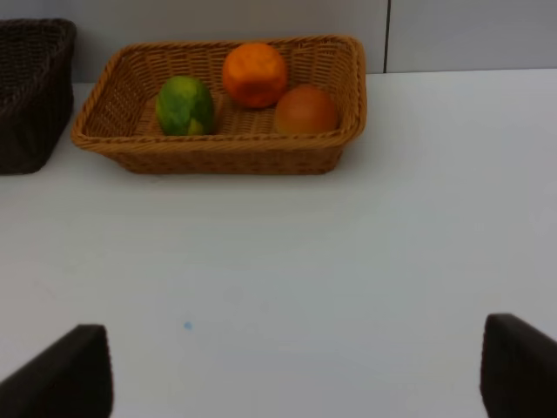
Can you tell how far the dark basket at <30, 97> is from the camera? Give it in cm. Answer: roughly 51.9 centimetres
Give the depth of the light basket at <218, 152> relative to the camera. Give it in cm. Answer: roughly 49.4 centimetres
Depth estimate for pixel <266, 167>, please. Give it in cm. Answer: roughly 53.1 centimetres
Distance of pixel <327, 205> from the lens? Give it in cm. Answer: roughly 51.2 centimetres
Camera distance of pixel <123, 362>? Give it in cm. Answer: roughly 41.5 centimetres
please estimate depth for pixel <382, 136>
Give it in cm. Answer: roughly 57.5 centimetres
